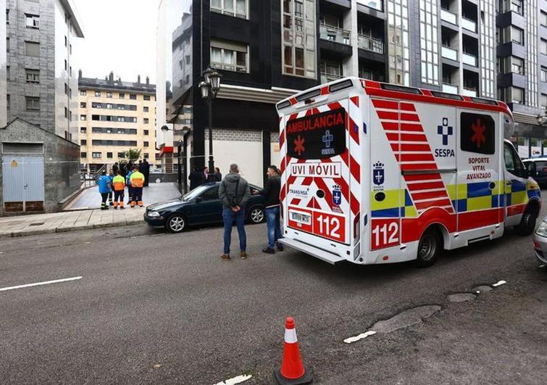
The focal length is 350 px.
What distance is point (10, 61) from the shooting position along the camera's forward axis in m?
33.9

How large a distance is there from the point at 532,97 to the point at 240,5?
34.2 metres

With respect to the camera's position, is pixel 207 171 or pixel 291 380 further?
pixel 207 171

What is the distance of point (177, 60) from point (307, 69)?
823 centimetres

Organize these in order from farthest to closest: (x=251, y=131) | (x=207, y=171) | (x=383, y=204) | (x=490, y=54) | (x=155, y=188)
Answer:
(x=490, y=54) > (x=155, y=188) > (x=251, y=131) > (x=207, y=171) > (x=383, y=204)

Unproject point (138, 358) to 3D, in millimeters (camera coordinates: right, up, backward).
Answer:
(-1285, -1574, -3285)

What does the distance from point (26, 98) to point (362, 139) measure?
1594 inches

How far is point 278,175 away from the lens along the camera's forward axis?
24.0 ft

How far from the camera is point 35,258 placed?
7.38 meters

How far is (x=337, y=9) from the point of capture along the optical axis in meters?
23.2

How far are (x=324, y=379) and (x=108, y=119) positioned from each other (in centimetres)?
8768

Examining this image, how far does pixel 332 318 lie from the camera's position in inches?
160

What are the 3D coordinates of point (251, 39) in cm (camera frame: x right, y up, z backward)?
(-125, 849, -1923)

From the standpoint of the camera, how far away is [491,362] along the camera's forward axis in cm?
315

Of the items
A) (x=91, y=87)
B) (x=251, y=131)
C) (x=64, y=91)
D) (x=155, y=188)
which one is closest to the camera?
(x=251, y=131)

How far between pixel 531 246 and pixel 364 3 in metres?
22.0

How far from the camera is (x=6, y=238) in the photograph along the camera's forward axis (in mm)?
10156

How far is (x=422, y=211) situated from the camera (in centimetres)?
548

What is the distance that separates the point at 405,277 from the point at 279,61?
670 inches

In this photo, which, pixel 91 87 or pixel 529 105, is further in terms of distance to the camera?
pixel 91 87

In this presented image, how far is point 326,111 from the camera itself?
17.9ft

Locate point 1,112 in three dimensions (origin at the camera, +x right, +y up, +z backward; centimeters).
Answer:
(-2011, 590, -2562)
